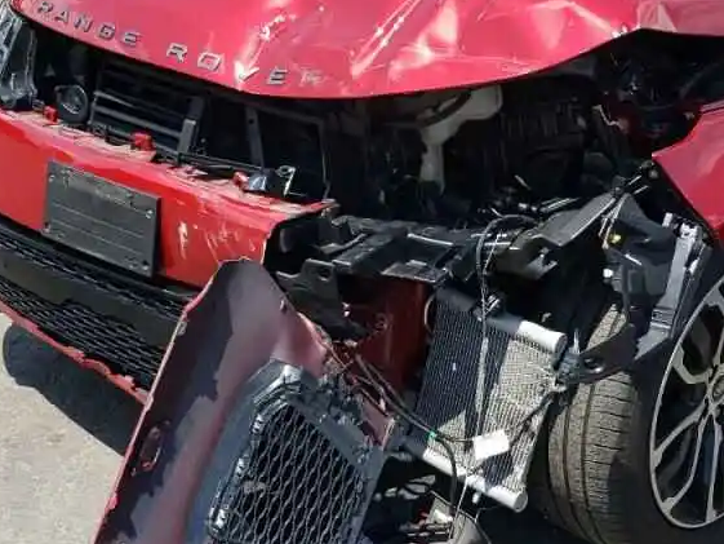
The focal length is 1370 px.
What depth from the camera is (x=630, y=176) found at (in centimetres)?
285

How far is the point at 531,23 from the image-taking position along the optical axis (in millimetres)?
2701

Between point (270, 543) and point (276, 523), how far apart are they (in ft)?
0.13

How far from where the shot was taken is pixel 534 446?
2889 mm

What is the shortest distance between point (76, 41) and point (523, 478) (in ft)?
4.88

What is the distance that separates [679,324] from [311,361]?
30.6 inches

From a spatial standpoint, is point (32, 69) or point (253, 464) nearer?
point (253, 464)

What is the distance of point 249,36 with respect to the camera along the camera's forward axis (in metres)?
2.87

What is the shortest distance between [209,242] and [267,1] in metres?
0.54

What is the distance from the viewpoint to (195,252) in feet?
9.37

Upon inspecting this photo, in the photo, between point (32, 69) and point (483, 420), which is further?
point (32, 69)

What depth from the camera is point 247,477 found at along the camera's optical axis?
2638 millimetres

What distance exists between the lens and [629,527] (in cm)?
304

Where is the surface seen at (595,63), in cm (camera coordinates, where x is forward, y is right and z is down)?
(283, 48, -43)

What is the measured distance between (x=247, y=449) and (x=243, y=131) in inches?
29.4

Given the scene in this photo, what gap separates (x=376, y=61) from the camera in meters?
2.75

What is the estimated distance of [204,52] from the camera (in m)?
2.90

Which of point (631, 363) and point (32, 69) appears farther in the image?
point (32, 69)

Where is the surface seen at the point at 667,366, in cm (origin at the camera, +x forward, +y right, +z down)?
(293, 66, 20)

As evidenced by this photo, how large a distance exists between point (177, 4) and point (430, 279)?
888mm

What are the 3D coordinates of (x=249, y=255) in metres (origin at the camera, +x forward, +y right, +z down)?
(2.75, -0.22, -0.03)
